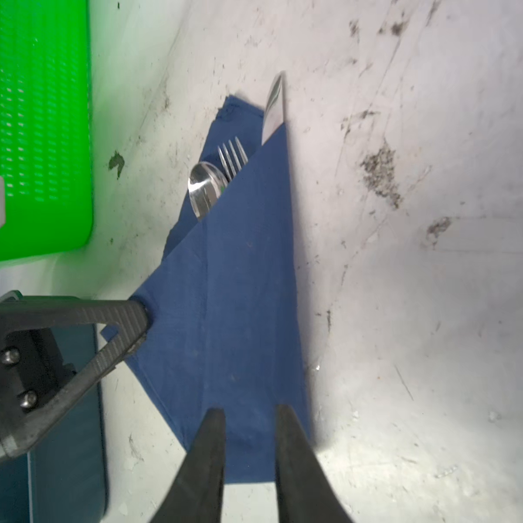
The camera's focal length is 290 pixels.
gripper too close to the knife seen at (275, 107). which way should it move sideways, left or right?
Left
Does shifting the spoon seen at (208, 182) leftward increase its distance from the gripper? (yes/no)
Yes
